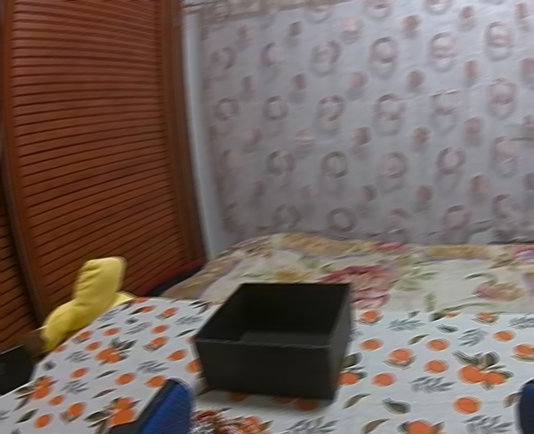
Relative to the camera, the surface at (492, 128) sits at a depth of 1.85 metres.
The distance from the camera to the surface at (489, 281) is 1.09 metres.
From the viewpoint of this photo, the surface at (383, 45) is 1.99 metres away.
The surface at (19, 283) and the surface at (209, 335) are 0.77 metres apart.
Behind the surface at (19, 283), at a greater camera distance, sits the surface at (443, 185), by 1.16 metres.
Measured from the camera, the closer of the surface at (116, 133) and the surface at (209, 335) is the surface at (209, 335).
